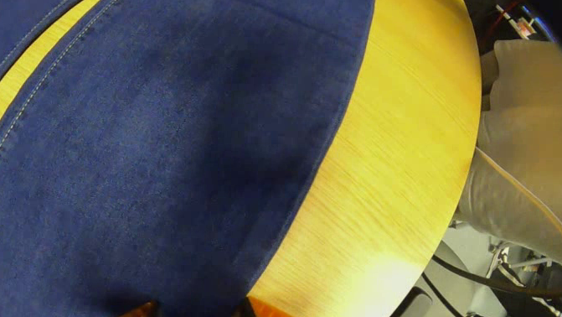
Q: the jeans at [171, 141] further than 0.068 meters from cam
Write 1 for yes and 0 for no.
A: 1
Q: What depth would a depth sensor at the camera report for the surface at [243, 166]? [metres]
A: 0.140 meters
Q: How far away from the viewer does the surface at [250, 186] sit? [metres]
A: 0.139 meters
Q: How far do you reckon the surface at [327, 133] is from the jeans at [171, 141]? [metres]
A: 0.089 meters
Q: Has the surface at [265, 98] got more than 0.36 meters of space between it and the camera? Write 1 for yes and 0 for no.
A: 0
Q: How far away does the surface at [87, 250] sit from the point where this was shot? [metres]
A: 0.106 meters
